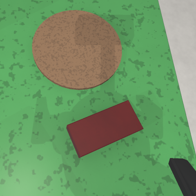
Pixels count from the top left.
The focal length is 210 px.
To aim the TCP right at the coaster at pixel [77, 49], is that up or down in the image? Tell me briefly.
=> I'd say up.
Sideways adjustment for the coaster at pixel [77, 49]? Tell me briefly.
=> 6 mm to the left.
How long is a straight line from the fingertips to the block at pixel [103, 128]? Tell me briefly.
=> Roughly 88 mm.
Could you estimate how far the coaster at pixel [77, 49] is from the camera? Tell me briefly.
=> Approximately 231 mm.
